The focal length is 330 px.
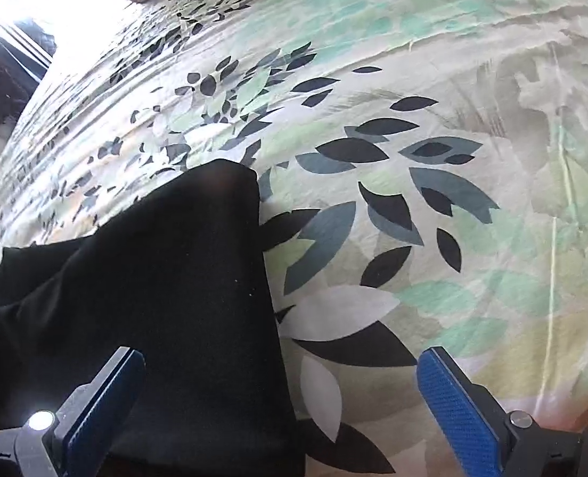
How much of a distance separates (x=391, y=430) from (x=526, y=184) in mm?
143

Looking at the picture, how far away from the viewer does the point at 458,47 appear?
8.19 inches

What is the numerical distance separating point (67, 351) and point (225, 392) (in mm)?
127

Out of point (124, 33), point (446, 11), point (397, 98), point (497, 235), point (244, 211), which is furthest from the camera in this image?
point (124, 33)

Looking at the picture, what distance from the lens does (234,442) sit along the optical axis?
0.417 feet

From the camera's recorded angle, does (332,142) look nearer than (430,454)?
No

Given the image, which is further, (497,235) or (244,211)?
(244,211)

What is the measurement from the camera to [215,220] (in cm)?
17.2

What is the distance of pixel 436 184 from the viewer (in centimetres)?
16.6

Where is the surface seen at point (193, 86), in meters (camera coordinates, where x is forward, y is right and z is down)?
(0.330, -0.112, -0.174)

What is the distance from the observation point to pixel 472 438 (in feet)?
0.215

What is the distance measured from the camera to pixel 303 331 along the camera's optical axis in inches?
6.22

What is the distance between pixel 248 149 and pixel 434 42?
0.182 meters

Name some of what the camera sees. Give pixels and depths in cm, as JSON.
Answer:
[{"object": "pants", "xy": [179, 305], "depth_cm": 16.2}, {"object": "bedcover", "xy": [488, 156], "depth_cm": 16.0}]

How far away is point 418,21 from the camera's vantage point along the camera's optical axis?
0.245 meters

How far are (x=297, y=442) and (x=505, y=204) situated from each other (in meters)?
0.157

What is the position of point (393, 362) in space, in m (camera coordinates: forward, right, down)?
(0.135, 0.045, 0.055)

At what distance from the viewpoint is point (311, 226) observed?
0.602ft
